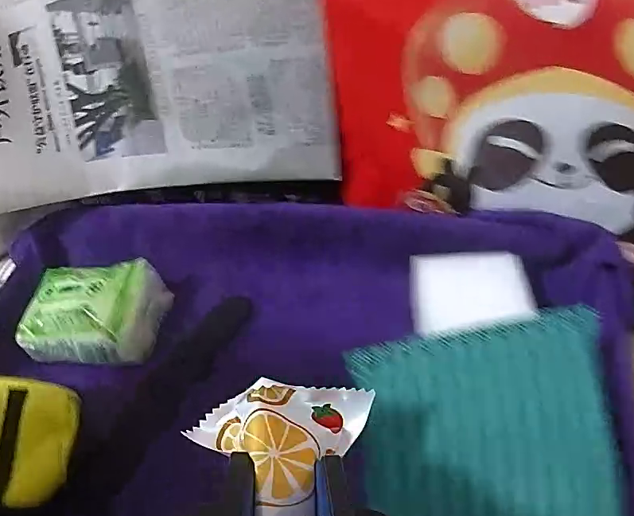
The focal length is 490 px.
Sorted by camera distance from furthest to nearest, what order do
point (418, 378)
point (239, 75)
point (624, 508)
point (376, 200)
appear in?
point (376, 200) → point (239, 75) → point (418, 378) → point (624, 508)

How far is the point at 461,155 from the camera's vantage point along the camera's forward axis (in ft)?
0.749

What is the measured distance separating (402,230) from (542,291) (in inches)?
3.05

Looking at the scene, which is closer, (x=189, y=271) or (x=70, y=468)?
(x=70, y=468)

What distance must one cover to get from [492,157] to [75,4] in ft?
0.752

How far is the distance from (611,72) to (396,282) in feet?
0.493

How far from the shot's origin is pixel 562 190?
0.718ft

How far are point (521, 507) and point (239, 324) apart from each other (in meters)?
0.162

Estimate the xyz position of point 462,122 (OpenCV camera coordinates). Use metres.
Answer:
(0.068, -0.065, 0.218)

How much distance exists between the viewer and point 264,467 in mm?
113

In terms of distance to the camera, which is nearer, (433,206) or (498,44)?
(498,44)

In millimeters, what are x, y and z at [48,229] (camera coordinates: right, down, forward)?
(-171, -24, 282)

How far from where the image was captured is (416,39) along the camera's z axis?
20.1 cm

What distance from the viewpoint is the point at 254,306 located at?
0.830 feet

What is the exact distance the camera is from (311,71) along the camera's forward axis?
0.740ft

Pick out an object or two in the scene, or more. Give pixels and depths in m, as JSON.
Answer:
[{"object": "towel", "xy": [316, 264], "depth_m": 0.261}]

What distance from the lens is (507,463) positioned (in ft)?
0.452

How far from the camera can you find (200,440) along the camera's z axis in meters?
0.123
